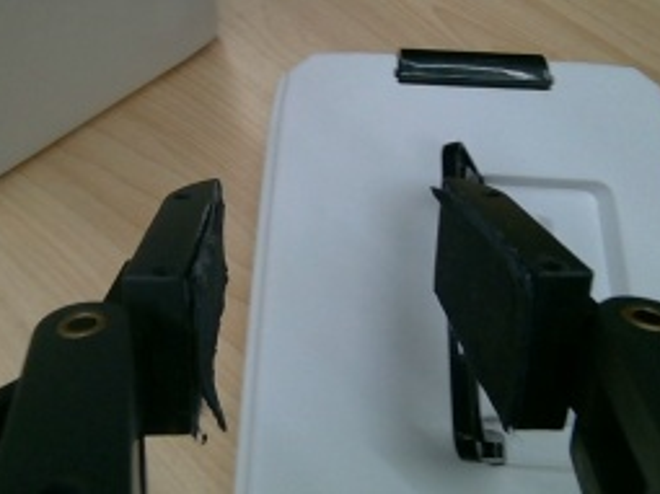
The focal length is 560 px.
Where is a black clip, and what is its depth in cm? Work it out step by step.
Location: (474, 68)
Endpoints: (396, 65), (549, 72)
Apparent size = sqrt((549 - 396)**2 + (72 - 65)**2) = 153 px
Real size ~ 6.7 cm
Depth = focal length * real size / apparent size = 560 * 6.7 / 153 = 24.5 cm
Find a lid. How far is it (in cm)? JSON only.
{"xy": [361, 195], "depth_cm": 23.1}
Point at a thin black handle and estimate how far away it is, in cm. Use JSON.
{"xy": [456, 164], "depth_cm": 23.1}
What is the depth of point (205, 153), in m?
0.270
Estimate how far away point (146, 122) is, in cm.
27.8
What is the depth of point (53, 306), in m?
0.243
